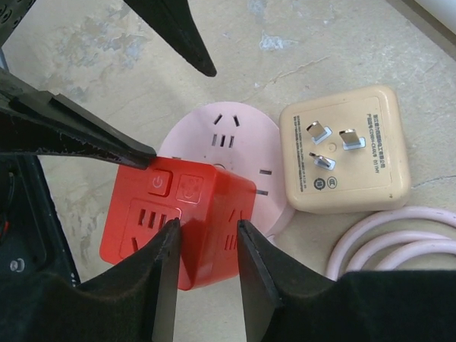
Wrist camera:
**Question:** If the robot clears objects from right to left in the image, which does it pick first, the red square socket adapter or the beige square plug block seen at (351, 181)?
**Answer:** the beige square plug block

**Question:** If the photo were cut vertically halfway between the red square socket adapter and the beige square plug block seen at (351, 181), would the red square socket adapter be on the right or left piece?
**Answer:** left

